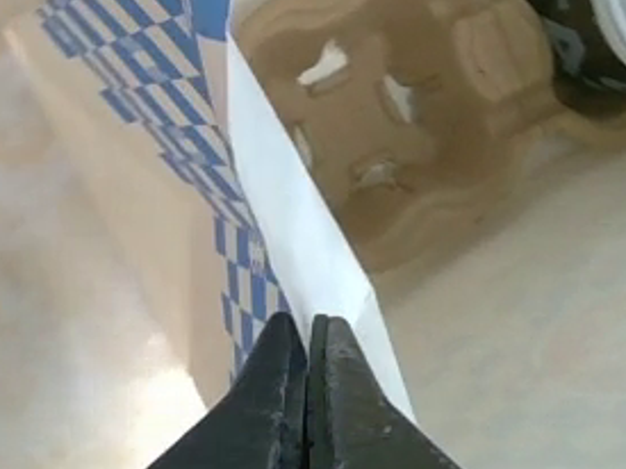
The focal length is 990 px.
Say the depth of pixel x=58, y=388. A rough figure will do. Reply in plain English.
The camera is separated from pixel x=58, y=388 by 39 centimetres.
Estimate the distance that separates the brown pulp carrier located at x=388, y=103 and pixel x=299, y=285. A rough figure will do. Reply in plain English.
The Euclidean distance from the brown pulp carrier located at x=388, y=103 to pixel x=299, y=285 measures 21 centimetres.
the depth at the brown pulp carrier located at x=388, y=103? A rough figure will do. Reply in plain English.
By my estimate, the brown pulp carrier located at x=388, y=103 is 34 centimetres from the camera.
Guess how far pixel x=299, y=285 is from the lens. A rough figure will do. Reply in plain English.
Relative to the camera, pixel x=299, y=285 sits at a depth of 14 centimetres.
Which of these is closer to the viewer: pixel x=499, y=344 or pixel x=17, y=322? Reply in plain English.
Of pixel x=499, y=344 and pixel x=17, y=322, the shallower in depth is pixel x=499, y=344.
Less than 26 centimetres between the lens and pixel x=165, y=308? Yes or no?
no
From where this photo was taken, how far away is pixel x=479, y=171? A rough figure will do. Reply in plain English.
Pixel x=479, y=171 lies at roughly 34 centimetres from the camera.
